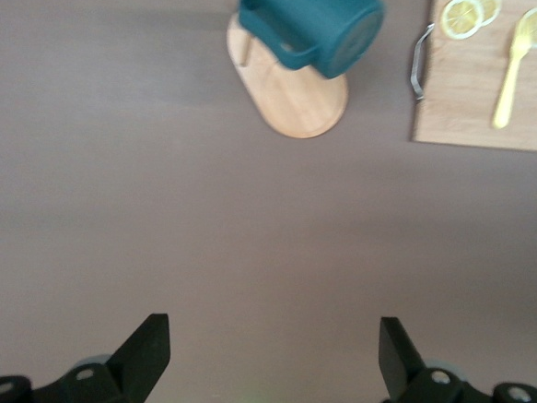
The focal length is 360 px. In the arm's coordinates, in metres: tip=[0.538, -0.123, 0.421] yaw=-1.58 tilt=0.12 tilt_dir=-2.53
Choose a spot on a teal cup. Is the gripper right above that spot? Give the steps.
Teal cup: pixel (320, 22)
Going straight down, the gripper lands at: (273, 193)
Gap right in the picture ≈ 0.041 m
Gap up in the picture ≈ 0.179 m
Picture right, in the arm's axes = (cos(yaw), sin(yaw)) = (cos(-1.58), sin(-1.58)) = (-0.009, -1.000)
Picture up, in the arm's axes = (-sin(yaw), cos(yaw)) = (1.000, -0.009)
Move = gap right * picture right + gap up * picture up = 0.041 * (-0.009, -1.000) + 0.179 * (1.000, -0.009) = (0.179, -0.043) m
Target = tip + move = (0.538, -0.123) + (0.179, -0.043) = (0.717, -0.166) m
Distance to move = sqrt(0.179^2 + (-0.043)^2) = 0.184 m
Lined up (within 0.02 m)? 0.184 >= 0.02, so no
